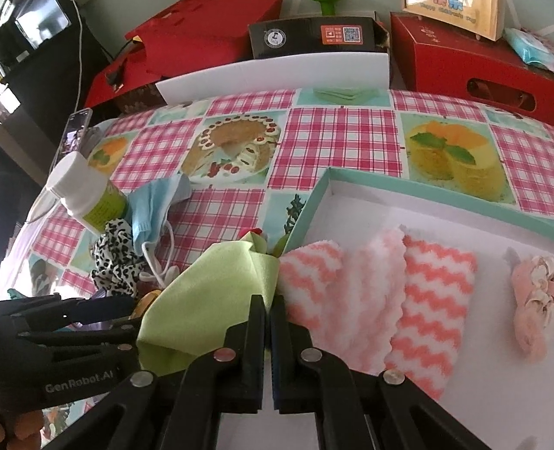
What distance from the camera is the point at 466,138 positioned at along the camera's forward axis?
0.721ft

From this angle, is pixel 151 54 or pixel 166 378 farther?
pixel 151 54

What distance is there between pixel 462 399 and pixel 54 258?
0.46m

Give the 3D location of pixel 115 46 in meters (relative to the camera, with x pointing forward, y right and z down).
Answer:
(0.610, -0.521, -0.600)

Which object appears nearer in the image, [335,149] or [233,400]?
[233,400]

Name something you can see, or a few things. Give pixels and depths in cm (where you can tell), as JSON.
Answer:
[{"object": "pink zigzag towel", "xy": [410, 295], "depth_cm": 14.7}, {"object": "tray", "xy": [453, 198], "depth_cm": 16.5}, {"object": "pink scrunchie", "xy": [540, 300]}, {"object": "green cloth", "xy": [211, 295], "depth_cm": 13.9}]

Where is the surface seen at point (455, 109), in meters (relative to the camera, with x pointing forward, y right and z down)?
(0.244, 0.216, -0.139)

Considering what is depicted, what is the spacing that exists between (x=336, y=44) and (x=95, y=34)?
32.93 inches

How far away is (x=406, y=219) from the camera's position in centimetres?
18.9

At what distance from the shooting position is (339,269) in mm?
152

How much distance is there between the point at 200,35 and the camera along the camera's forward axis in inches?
13.01

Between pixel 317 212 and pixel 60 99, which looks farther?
pixel 60 99

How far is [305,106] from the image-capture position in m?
0.29

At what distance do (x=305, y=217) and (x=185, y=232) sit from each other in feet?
0.39

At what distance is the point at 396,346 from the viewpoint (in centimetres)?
13.3

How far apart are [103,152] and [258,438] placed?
0.46m

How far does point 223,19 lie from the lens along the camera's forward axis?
0.35m

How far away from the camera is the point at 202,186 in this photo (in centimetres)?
26.5
